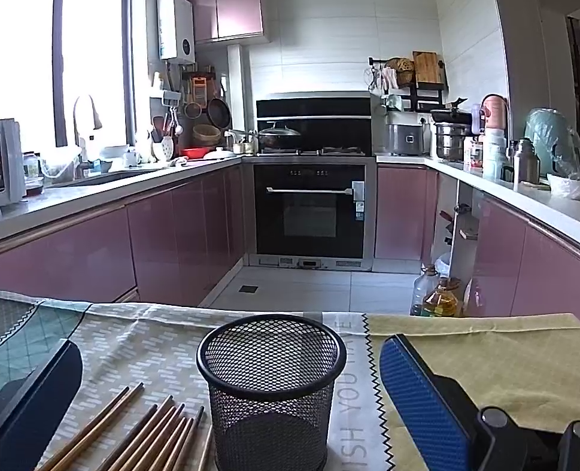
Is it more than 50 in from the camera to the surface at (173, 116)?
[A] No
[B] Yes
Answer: B
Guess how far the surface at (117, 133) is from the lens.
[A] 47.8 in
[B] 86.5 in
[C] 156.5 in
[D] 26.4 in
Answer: B
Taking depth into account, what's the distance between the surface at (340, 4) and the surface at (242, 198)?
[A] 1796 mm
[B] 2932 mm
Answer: A
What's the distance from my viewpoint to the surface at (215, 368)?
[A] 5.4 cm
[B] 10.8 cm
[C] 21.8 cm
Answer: C
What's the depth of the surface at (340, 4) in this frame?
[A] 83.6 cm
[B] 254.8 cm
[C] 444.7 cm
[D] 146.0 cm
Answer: B
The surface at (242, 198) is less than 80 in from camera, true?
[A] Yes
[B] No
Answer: B
